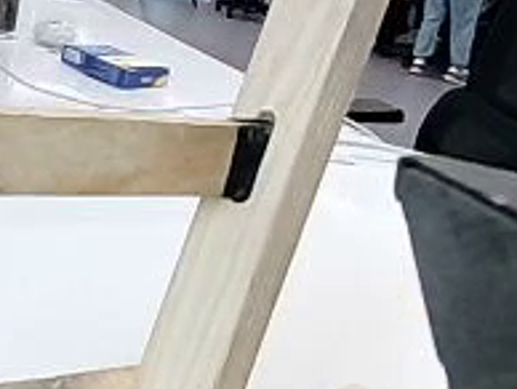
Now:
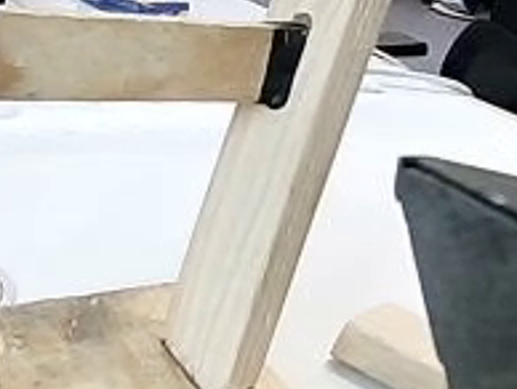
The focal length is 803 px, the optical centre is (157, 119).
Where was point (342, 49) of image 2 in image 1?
[304, 147]
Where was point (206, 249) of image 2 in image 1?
[168, 338]
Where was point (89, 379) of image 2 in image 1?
out of view
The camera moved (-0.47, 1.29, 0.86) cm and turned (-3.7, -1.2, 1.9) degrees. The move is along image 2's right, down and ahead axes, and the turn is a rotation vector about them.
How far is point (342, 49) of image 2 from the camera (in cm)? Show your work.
Same point in image 1: (304, 147)
Lens distortion: small
Corrected for the turn = (304, 147) rotated by (3.7, 1.2, -1.9) degrees = (321, 90)
Disparity in y = 90 − 49 = 41 px
Pixels from centre = 90 − 119 = -29 px
Depth = (focal length × move down − pixels from centre × move ahead) ÷ disparity = (803 × 1.29 − (-29) × 0.86) ÷ 41 = (1035.87 − (-24.94)) ÷ 41 = 1060.81 ÷ 41 = 25.9 cm
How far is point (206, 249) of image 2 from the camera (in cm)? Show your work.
Same point in image 1: (168, 338)
Lens distortion: small
Corrected for the turn = (168, 338) rotated by (3.7, 1.2, -1.9) degrees = (191, 283)
Disparity in y = 283 − 249 = 34 px
Pixels from centre = 283 − 119 = 164 px
Depth = (focal length × move down − pixels from centre × move ahead) ÷ disparity = (803 × 1.29 − 164 × 0.86) ÷ 34 = (1035.87 − 141.04) ÷ 34 = 894.83 ÷ 34 = 26.3 cm
